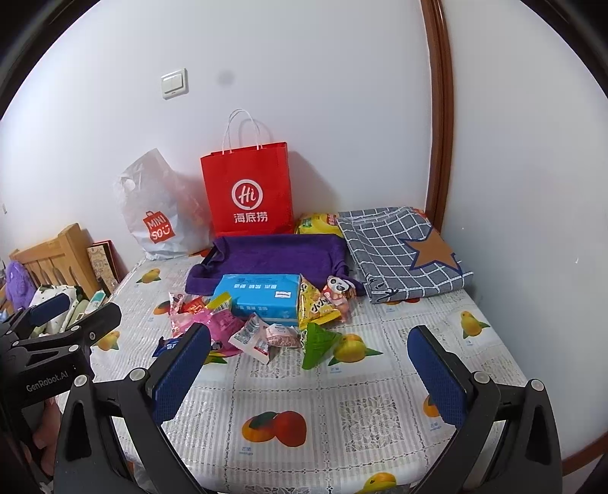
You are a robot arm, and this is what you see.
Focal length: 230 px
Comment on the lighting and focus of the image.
Evenly lit and mostly sharp.
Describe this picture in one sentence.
Black gripper jaws with blue pads reach toward a table with a fruit-patterned cover, where shopping bags, folded cloths and colourful packets are gathered near a white wall.
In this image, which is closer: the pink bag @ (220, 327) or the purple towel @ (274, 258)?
the pink bag
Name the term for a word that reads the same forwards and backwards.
A palindrome
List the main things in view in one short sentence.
There are two shopping bags, a purple cloth, a checked cloth with a star, a blue pack, several small packets and a black gripper.
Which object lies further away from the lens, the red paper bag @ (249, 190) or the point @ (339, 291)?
the red paper bag
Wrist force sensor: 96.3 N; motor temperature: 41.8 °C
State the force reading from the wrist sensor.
96.3 N
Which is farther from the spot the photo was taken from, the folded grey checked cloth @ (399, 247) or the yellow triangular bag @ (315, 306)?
the folded grey checked cloth
